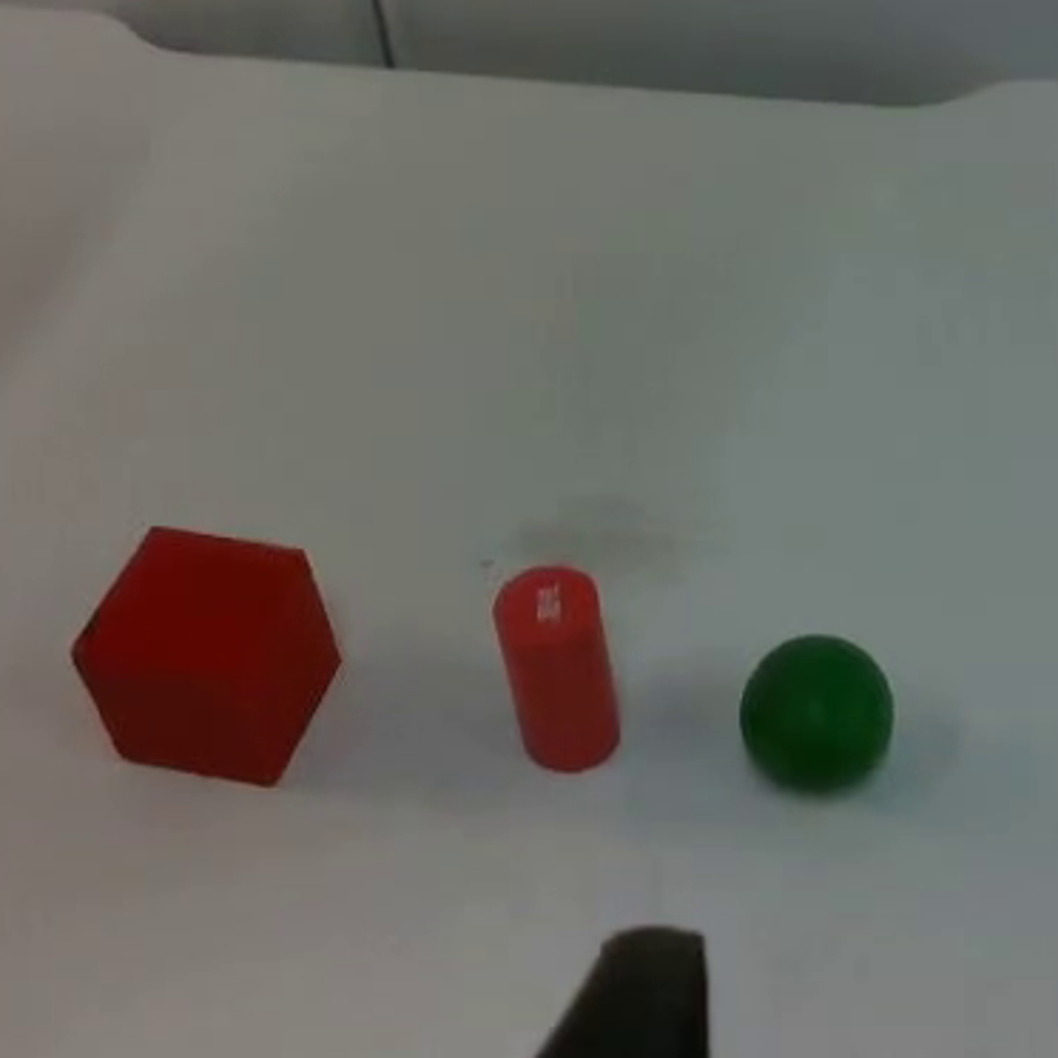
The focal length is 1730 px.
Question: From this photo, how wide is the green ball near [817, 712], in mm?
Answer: Somewhere near 43 mm.

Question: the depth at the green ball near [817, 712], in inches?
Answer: Around 18.5 in.

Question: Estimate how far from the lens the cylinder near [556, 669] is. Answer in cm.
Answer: I'd say 46.9 cm.

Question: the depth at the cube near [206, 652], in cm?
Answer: 47.2 cm from the camera.

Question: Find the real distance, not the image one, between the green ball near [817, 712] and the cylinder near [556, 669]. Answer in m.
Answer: Around 0.072 m.

